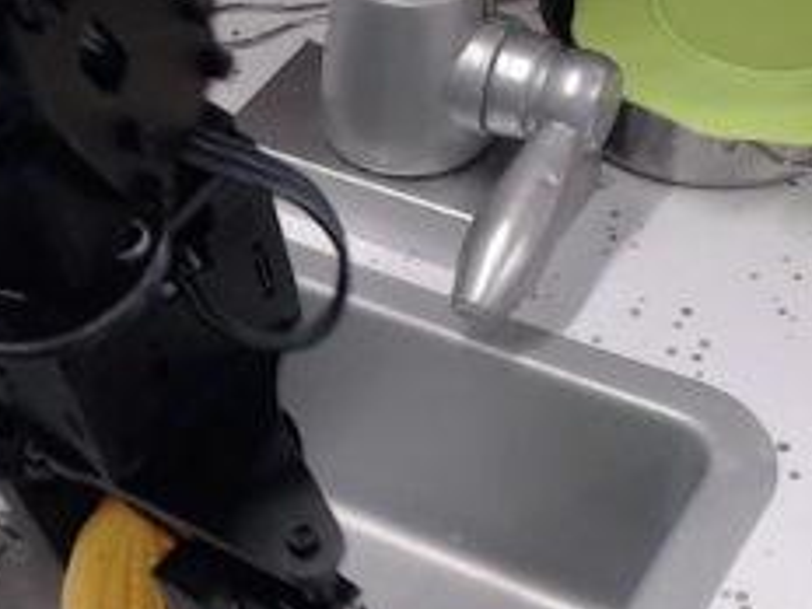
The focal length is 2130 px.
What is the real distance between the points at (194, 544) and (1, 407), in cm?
4.7
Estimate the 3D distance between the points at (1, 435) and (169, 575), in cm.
4.5
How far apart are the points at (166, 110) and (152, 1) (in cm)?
1.8
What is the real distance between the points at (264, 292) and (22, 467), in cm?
6.6
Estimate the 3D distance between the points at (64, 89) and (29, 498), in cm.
13.9
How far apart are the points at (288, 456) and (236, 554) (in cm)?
2.0
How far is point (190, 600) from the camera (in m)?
0.36
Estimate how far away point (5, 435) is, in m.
0.38
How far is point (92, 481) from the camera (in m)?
0.41
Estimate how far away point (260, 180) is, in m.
0.34
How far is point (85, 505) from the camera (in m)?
0.42
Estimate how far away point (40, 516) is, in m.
0.41
